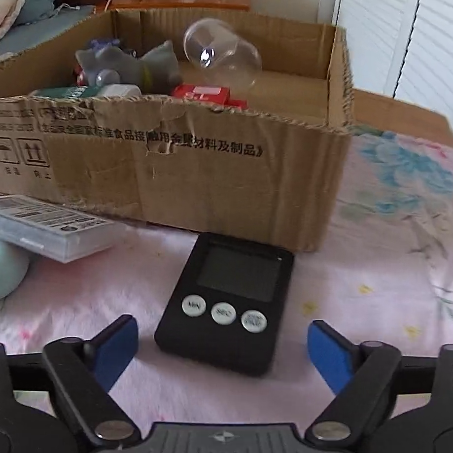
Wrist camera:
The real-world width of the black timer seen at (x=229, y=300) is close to 5 centimeters.
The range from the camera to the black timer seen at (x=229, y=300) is 17 centimeters.
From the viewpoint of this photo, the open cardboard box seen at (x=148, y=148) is 17 centimeters away.
